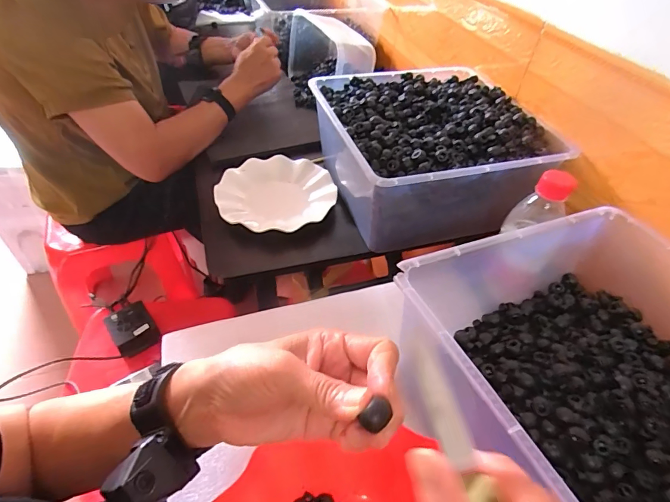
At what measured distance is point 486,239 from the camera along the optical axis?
1.250ft

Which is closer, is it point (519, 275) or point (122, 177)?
point (519, 275)

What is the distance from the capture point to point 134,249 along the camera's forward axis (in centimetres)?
94.4

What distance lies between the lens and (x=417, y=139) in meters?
0.54

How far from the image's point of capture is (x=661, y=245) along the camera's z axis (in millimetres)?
417

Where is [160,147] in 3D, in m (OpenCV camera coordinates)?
(-0.291, -0.173, 0.676)

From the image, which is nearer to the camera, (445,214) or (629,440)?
(629,440)

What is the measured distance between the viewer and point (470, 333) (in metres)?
0.44

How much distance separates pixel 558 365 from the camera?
0.37m

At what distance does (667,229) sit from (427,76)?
0.42m

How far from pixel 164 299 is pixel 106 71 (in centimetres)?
60.1

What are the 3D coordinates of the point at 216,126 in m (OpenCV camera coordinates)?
(-0.207, -0.218, 0.708)

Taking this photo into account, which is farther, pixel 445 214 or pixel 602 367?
pixel 445 214

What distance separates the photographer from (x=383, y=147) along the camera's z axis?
0.52m

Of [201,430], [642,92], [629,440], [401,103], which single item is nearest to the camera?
[201,430]

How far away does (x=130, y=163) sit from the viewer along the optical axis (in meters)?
0.69

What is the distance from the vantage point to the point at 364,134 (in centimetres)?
54.6

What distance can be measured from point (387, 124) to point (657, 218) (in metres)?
0.34

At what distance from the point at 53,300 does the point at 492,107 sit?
1.54 meters

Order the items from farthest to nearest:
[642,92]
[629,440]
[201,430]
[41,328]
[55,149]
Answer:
[41,328] → [55,149] → [642,92] → [629,440] → [201,430]

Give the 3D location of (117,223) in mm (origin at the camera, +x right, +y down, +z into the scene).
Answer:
(-461, -58, 858)

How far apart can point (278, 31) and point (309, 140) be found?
1.406 feet

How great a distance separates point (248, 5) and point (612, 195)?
114.6 centimetres
